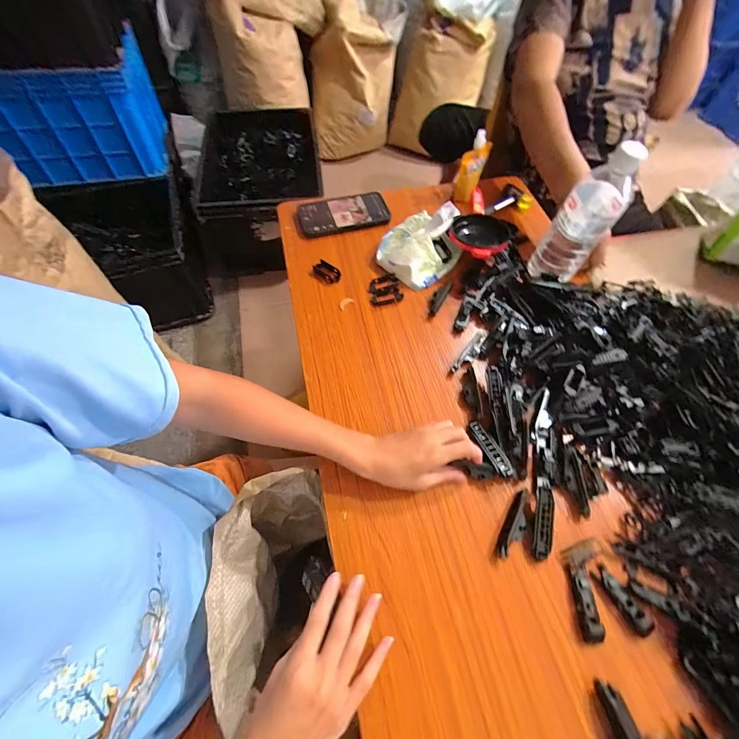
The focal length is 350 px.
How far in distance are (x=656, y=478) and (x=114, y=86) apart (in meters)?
1.66

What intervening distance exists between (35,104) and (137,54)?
41.4 cm

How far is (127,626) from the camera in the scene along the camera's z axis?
9.28 inches

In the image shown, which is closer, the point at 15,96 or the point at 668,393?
the point at 668,393

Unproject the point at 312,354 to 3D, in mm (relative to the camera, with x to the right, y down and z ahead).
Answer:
(-84, -22, 509)

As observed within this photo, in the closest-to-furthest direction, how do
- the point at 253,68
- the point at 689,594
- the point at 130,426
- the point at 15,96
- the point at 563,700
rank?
the point at 130,426 → the point at 563,700 → the point at 689,594 → the point at 15,96 → the point at 253,68

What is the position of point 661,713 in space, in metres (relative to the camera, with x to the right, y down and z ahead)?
(0.267, 0.314, 0.318)

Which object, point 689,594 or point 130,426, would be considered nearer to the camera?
point 130,426

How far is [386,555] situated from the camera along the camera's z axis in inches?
14.79

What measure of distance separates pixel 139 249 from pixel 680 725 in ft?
5.32

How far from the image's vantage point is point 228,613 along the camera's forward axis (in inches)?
15.36

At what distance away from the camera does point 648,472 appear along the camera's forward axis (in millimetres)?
413

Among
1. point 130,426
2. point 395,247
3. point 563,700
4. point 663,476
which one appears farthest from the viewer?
point 395,247

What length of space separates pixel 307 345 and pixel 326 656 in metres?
0.36

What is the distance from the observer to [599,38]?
0.64 metres

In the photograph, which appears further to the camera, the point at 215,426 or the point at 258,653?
the point at 258,653

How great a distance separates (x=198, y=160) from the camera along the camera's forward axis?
1.68 meters

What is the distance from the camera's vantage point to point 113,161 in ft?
4.08

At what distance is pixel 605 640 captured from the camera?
345mm

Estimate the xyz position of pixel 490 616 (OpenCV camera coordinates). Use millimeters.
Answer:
(122, 250, 352)

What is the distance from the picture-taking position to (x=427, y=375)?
1.591ft

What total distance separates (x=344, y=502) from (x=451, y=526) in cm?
12.4

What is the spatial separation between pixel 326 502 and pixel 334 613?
4.26 inches
